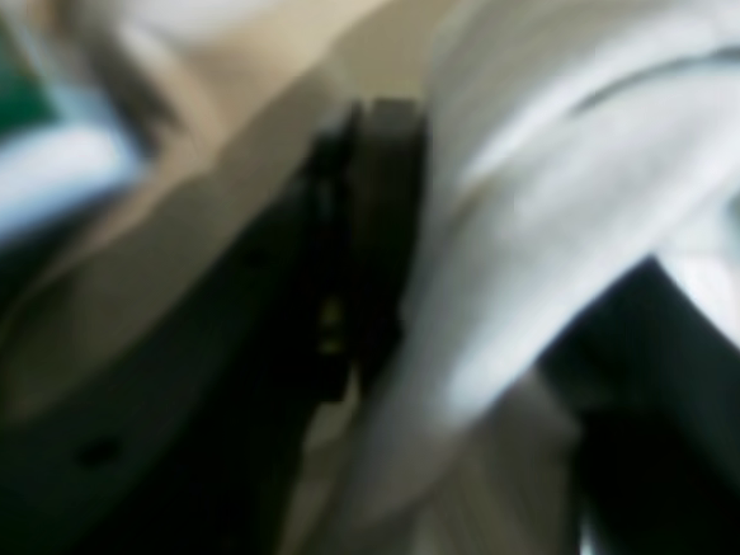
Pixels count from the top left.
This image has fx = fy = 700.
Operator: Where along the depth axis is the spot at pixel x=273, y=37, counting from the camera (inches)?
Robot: Somewhere near 7.2 in.
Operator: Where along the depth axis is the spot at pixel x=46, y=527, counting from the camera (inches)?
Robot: Somewhere near 2.0 in.
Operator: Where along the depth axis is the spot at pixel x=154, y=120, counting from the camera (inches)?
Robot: Somewhere near 6.3 in.
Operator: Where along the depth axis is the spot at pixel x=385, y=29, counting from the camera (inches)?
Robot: Somewhere near 7.9 in.
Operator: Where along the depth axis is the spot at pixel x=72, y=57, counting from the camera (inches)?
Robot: Somewhere near 6.3 in.
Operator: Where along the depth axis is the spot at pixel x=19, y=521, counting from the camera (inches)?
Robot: Somewhere near 2.1 in.
